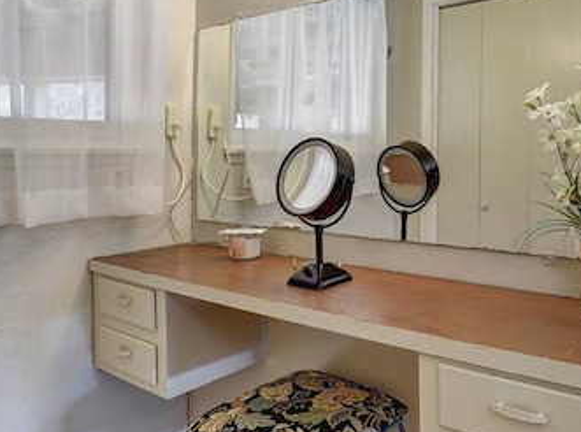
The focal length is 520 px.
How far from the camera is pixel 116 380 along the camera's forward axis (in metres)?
1.97

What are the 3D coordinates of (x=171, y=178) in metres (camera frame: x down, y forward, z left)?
(-0.15, 2.05, 0.43)

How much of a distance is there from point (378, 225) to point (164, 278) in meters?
0.62

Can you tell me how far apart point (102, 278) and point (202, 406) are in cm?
68

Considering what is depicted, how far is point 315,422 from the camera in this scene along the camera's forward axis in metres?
1.25

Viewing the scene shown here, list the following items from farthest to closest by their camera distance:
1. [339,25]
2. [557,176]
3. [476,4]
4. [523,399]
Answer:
[339,25]
[476,4]
[557,176]
[523,399]

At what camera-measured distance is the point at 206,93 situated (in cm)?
207

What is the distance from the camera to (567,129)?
1.03 metres

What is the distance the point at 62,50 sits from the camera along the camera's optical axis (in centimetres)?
167

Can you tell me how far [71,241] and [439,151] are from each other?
1220mm

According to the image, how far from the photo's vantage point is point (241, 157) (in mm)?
1969

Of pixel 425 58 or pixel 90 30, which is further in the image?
pixel 90 30

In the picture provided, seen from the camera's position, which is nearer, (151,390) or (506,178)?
(506,178)

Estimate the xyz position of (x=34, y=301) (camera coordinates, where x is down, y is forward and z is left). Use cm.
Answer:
(26, 177, 76)

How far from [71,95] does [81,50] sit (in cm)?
15

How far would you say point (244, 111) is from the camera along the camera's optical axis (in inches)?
77.3

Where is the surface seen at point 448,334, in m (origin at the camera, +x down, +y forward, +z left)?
(0.22, 0.92, -0.29)

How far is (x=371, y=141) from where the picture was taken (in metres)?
1.54

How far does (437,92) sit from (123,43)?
3.43 ft

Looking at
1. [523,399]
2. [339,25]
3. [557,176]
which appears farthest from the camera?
[339,25]

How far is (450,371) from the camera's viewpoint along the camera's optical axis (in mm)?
905

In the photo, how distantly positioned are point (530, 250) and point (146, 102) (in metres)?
1.34

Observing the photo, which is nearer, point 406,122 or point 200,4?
point 406,122
